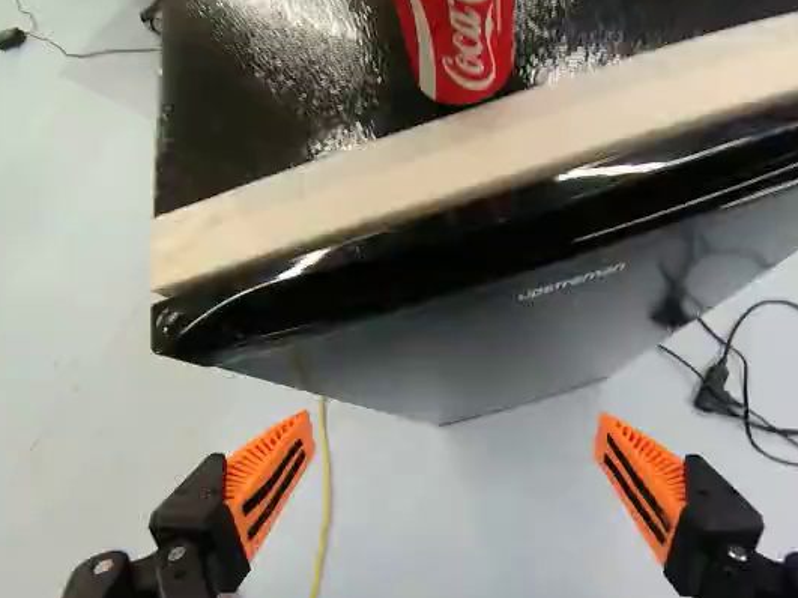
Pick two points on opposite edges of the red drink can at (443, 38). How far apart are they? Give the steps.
Physical size: about 5.5 cm
Endpoints: (405, 38), (513, 38)
Size in the image = 513 - 405 = 108 px
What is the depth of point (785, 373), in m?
0.88
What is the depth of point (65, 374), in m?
1.14
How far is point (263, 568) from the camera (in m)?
0.90
